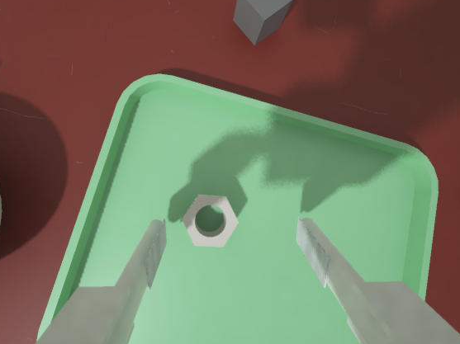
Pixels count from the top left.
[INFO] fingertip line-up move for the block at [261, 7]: 23 mm to the right, then 144 mm up
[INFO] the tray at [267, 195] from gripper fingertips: 41 mm
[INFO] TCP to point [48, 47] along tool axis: 60 mm
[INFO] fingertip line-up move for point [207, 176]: 16 mm to the left, then 27 mm up
